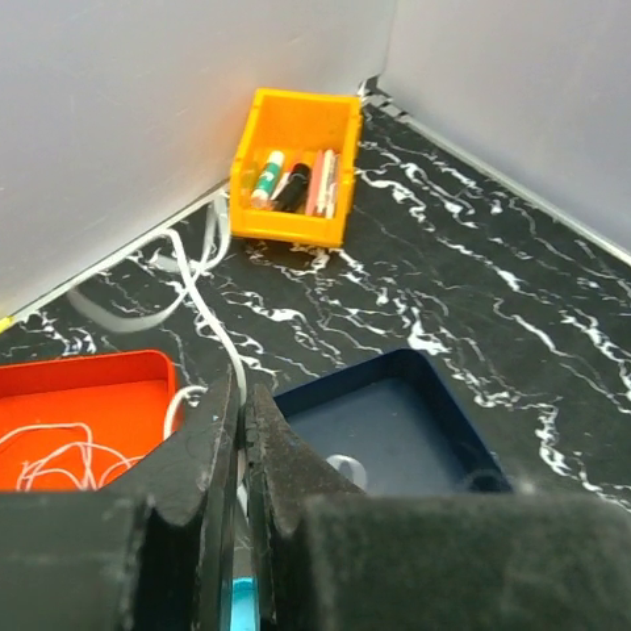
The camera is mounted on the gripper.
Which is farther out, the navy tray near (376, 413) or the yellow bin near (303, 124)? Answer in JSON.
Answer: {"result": "yellow bin"}
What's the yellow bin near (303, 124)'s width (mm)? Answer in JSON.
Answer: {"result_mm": 124}
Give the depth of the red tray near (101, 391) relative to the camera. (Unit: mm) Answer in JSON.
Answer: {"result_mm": 526}
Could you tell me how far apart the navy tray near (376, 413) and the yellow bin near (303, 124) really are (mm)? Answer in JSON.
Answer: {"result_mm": 353}
